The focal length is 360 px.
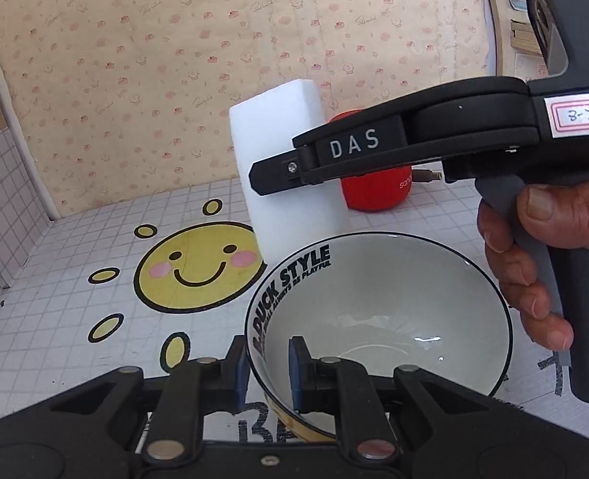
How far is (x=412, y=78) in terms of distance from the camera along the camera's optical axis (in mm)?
375

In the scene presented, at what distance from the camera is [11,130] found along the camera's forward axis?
0.33 m

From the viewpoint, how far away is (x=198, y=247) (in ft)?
1.02

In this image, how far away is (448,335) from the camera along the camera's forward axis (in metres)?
0.16

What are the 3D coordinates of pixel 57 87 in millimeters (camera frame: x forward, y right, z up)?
(313, -263, 179)

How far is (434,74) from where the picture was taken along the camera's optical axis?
1.228ft

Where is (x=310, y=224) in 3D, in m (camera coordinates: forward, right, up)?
(0.195, 0.009, 0.008)

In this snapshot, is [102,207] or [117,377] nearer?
[117,377]

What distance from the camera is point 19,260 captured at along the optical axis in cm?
32.4

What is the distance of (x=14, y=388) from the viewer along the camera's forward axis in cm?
19.0

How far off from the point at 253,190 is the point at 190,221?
0.18 metres

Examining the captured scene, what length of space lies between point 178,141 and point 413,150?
1.149ft

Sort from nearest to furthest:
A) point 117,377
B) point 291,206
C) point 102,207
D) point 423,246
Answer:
point 117,377
point 423,246
point 291,206
point 102,207

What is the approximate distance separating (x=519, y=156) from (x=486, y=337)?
0.09 metres

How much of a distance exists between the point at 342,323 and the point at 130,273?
199mm

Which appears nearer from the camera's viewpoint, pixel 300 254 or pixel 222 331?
pixel 300 254

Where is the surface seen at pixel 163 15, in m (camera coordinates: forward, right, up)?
(0.295, -0.128, 0.232)

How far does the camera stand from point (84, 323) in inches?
9.60

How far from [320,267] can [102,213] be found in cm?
33.4

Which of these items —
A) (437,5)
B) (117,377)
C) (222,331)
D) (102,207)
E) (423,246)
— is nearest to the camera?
(117,377)

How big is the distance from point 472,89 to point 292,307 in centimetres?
13.1

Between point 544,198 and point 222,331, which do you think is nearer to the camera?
point 544,198

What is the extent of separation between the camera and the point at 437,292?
0.549 ft
